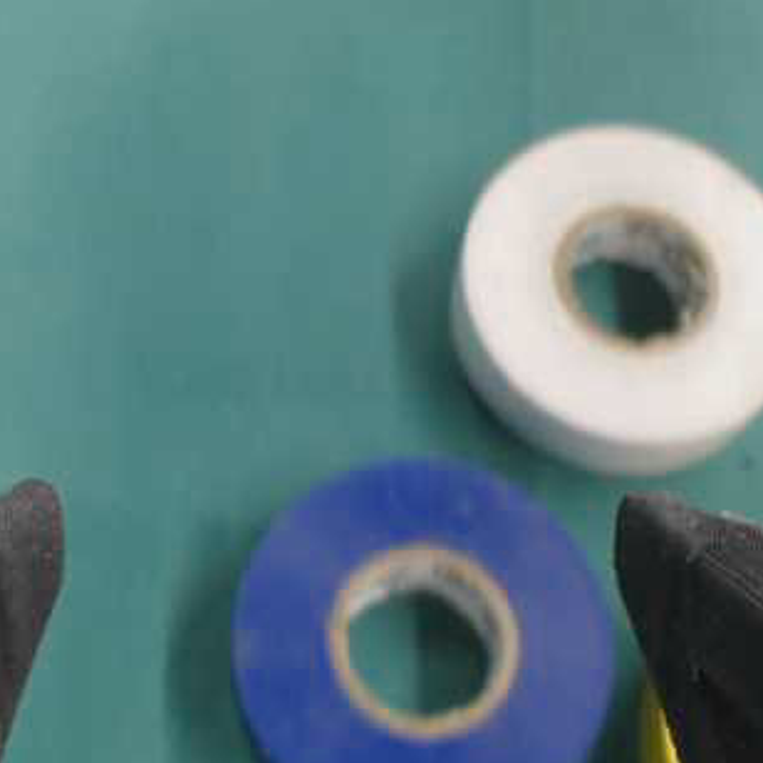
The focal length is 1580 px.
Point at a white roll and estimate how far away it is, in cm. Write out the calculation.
Position in the image: (632, 196)
Opposite edges: (499, 171), (750, 422)
Size in pixels = sqrt((750 - 499)**2 + (422 - 171)**2) = 355 px
Real size ~ 7.7 cm
Distance = focal length * real size / size in pixels = 1580 * 7.7 / 355 = 34.3 cm
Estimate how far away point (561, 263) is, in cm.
34.1
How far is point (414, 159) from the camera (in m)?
0.369
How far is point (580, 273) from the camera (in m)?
0.361
